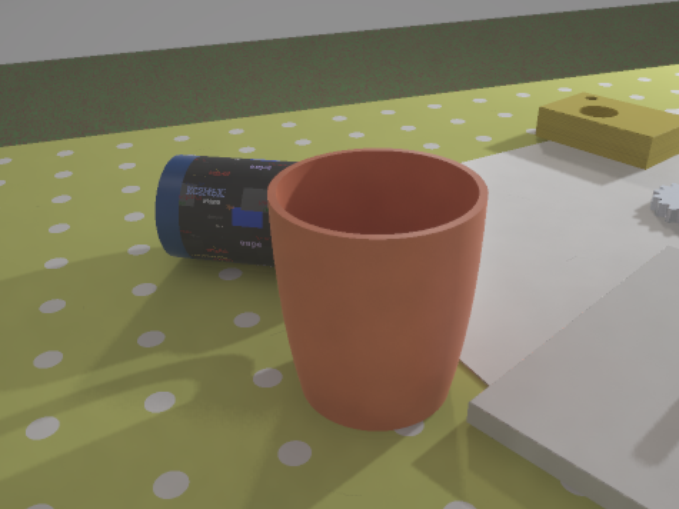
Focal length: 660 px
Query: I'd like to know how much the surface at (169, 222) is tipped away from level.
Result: 81 degrees
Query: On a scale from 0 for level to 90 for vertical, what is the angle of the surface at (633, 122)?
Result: 0 degrees
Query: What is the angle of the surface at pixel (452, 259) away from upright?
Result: 1 degree
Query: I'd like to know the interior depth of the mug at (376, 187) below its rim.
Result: 9.9 centimetres
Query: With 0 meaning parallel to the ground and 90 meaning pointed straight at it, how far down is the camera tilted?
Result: 30 degrees
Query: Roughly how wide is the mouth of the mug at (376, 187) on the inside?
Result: 8.3 centimetres
